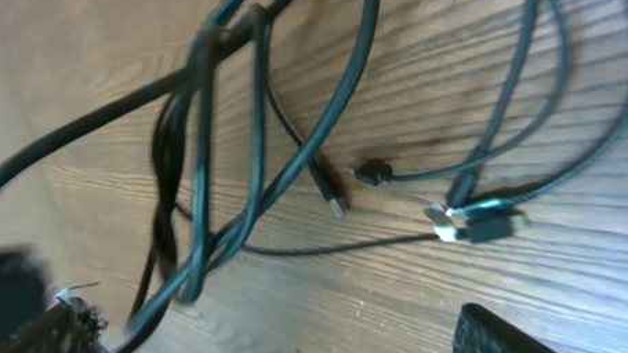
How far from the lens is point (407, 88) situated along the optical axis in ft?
0.815

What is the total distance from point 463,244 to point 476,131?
0.065 m

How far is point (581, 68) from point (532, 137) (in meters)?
0.036

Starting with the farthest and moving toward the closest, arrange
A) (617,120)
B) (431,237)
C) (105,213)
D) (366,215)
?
(105,213) → (366,215) → (431,237) → (617,120)

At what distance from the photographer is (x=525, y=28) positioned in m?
0.201

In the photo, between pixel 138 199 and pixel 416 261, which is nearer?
pixel 416 261

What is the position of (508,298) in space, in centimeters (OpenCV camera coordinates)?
(10.2, 6.4, 24.6)

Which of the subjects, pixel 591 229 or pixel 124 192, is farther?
pixel 124 192

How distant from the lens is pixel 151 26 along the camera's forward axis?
1.324ft

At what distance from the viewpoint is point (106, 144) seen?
21.82 inches

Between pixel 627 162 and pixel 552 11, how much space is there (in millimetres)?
69

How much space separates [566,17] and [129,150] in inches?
18.11

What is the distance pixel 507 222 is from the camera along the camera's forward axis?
230 millimetres

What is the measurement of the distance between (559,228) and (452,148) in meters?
0.062

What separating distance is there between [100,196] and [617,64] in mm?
619

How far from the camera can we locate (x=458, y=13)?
0.218 meters

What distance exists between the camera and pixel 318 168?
307 mm

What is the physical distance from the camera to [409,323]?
0.299m

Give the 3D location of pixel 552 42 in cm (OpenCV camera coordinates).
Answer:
(10.2, -5.8, 19.6)

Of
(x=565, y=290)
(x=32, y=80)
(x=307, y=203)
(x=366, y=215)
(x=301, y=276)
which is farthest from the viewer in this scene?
(x=32, y=80)

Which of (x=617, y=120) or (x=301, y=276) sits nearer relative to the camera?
(x=617, y=120)

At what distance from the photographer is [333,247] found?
1.067ft

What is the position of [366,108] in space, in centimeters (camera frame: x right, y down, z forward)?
(3.1, -4.1, 27.1)
